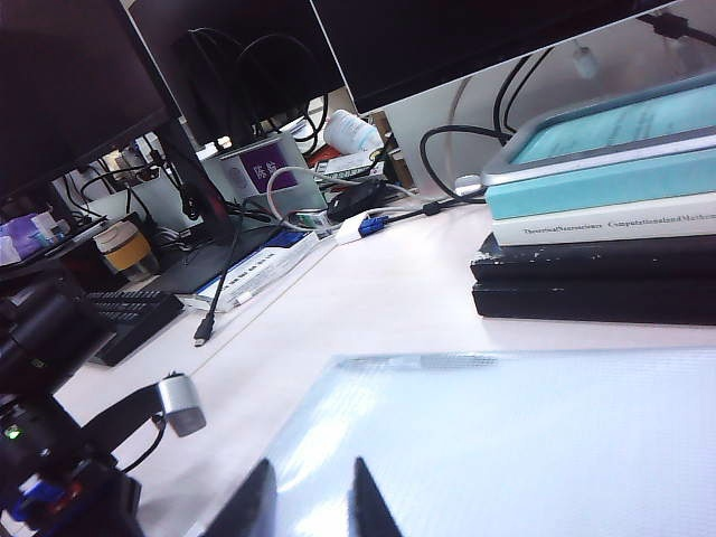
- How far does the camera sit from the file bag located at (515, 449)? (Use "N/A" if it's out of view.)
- 30.1 cm.
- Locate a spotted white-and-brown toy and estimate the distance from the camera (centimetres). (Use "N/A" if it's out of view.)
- N/A
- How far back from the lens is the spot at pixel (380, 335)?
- 48.1 cm.
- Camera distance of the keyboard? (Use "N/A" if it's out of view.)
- 80.1 cm.
